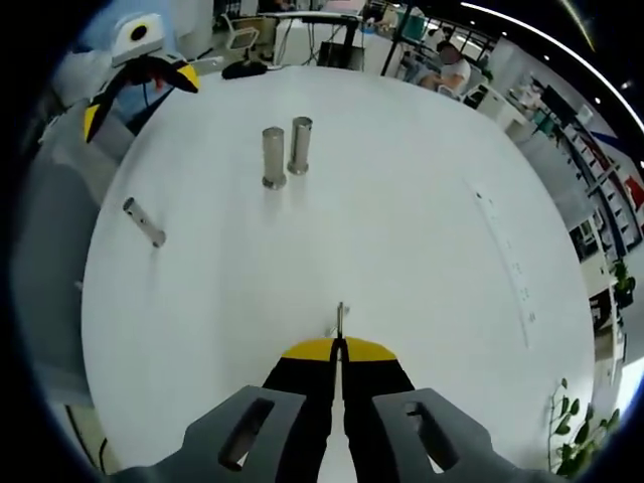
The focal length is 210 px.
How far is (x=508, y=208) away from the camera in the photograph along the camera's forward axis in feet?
1.019

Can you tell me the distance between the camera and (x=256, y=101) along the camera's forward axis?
0.297 m

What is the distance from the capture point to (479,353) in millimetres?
176

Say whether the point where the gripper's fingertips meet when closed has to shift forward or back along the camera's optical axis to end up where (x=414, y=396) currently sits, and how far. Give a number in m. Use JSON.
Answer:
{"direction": "back", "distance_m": 0.074}

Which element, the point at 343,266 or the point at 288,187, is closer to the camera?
the point at 343,266

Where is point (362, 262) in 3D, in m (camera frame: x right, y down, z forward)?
(0.028, 0.016, 0.199)

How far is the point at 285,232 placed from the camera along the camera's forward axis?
0.648ft

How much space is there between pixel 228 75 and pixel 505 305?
2.212 ft

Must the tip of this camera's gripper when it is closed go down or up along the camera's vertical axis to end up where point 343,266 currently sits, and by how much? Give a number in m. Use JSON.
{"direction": "up", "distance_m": 0.043}

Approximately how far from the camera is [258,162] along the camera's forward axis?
23.1 cm

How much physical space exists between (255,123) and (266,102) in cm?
7.6

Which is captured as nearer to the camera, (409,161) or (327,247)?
(327,247)

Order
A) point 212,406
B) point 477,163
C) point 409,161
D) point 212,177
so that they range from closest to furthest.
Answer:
point 212,406 → point 212,177 → point 409,161 → point 477,163

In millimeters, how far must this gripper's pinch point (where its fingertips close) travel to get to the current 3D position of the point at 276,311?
64

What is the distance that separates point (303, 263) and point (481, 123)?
794 millimetres

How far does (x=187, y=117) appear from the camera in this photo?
0.256 metres

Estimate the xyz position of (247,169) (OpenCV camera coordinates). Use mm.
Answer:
(-99, -88, 223)

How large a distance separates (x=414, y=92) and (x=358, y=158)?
0.442 meters

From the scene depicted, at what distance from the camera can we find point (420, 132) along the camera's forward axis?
34.3cm

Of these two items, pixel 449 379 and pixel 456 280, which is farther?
pixel 456 280

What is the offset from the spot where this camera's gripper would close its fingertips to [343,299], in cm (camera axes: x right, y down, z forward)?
(0.6, -1.5, 5.5)

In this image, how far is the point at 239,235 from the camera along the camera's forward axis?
0.187 m

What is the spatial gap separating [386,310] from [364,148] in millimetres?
219

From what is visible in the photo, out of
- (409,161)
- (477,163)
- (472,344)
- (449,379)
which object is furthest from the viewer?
(477,163)

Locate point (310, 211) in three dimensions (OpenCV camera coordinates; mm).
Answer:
(-22, -34, 213)

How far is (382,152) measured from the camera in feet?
0.926

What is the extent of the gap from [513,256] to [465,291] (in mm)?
155
